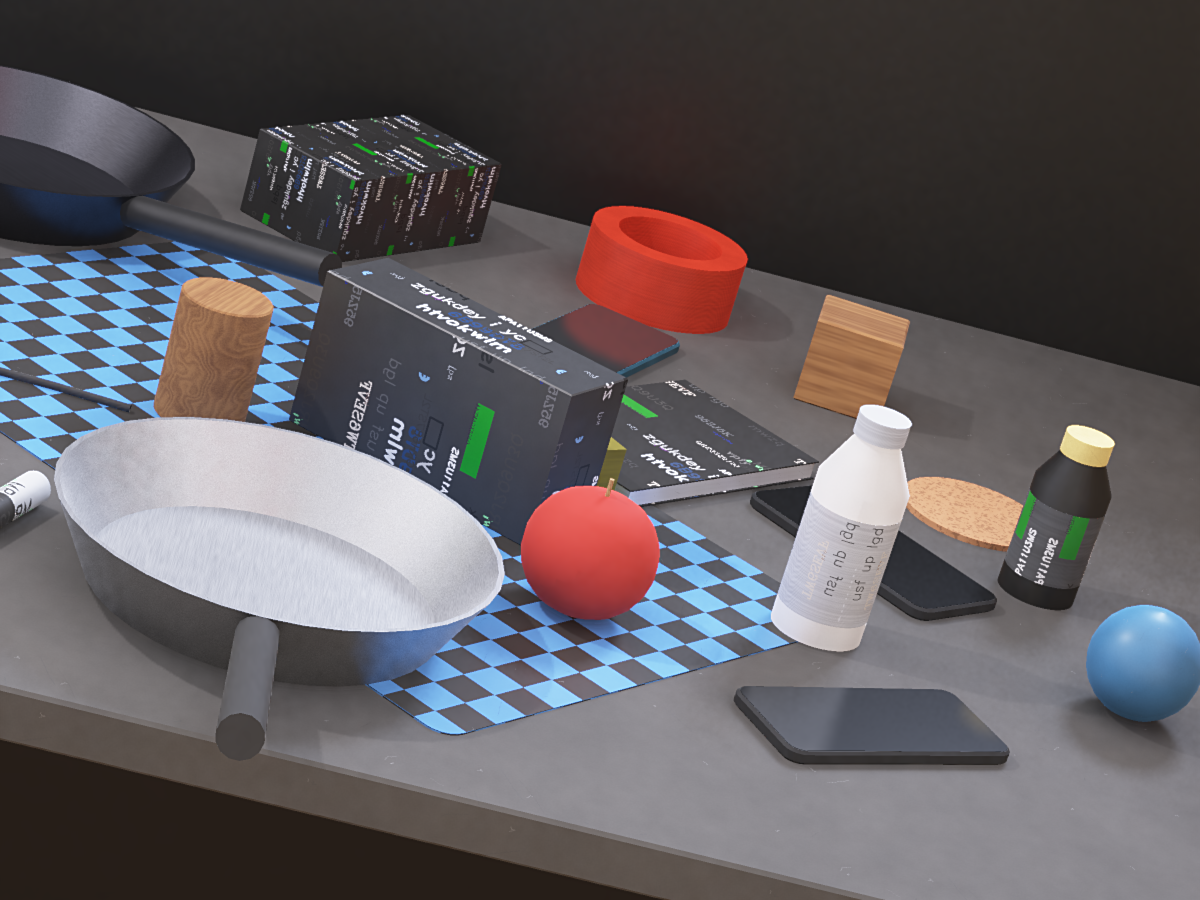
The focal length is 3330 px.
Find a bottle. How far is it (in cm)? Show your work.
Pixel: (1059, 522)
Edge pixels: (1030, 604), (1092, 429)
Size in pixels = √((1092 - 1030)² + (604 - 429)²) = 186 px
Real size ≈ 11.4 cm
Depth = focal length · real size / size in pixels = 3330 · 11.4 / 186 = 204.1 cm
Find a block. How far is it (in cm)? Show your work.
Pixel: (851, 357)
Edge pixels: (835, 411), (868, 308)
Size in pixels = √((868 - 835)² + (411 - 308)²) = 108 px
Real size ≈ 7.6 cm
Depth = focal length · real size / size in pixels = 3330 · 7.6 / 108 = 234.3 cm
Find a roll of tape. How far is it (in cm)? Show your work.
Pixel: (661, 269)
Edge pixels: (585, 247), (736, 292)
Size in pixels = √((736 - 585)² + (292 - 247)²) = 158 px
Real size ≈ 11.0 cm
Depth = focal length · real size / size in pixels = 3330 · 11.0 / 158 = 231.8 cm
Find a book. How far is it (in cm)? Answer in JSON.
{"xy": [696, 447], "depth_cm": 208.1}
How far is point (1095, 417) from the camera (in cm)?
238.9
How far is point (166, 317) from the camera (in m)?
2.073
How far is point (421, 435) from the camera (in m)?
1.924
